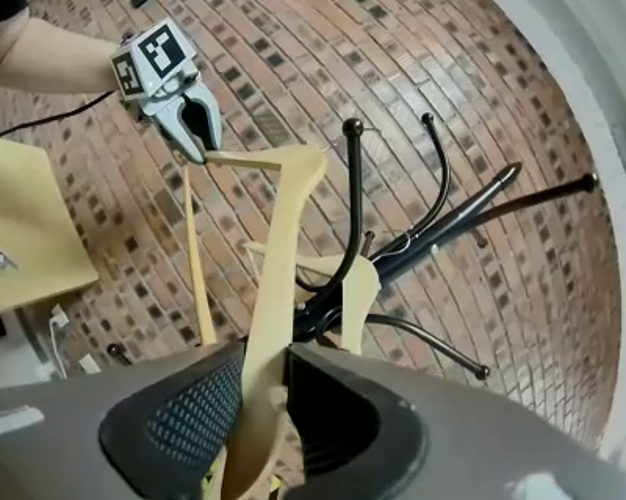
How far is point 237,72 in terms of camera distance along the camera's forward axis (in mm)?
531

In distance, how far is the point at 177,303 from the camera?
2.036 feet

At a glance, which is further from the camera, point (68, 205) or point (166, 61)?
point (68, 205)

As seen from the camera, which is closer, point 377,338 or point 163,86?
point 163,86

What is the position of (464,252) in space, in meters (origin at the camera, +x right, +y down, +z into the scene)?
(0.419, 0.012, 0.623)

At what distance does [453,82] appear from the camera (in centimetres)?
55.3

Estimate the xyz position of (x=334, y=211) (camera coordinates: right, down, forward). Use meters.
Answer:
(0.055, -0.096, 0.596)

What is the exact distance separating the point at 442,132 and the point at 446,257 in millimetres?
334

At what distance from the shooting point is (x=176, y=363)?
0.076 meters

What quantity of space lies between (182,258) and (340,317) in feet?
1.618

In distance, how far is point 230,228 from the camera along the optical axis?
594mm

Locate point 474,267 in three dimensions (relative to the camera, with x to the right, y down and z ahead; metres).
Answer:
(0.460, 0.056, 0.630)

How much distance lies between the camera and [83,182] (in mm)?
550

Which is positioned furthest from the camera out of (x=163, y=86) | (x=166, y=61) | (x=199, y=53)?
(x=199, y=53)

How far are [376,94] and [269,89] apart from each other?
0.286m

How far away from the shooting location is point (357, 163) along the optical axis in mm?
241

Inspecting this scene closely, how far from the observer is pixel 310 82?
54.4cm

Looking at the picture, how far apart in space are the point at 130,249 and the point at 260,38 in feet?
2.486

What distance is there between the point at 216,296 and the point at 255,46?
0.736 m

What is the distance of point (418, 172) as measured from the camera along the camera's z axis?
58.8 cm

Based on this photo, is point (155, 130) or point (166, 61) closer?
point (166, 61)

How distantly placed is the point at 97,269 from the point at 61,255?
13.4 centimetres

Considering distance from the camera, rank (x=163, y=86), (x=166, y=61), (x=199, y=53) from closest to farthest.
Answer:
(x=166, y=61), (x=163, y=86), (x=199, y=53)
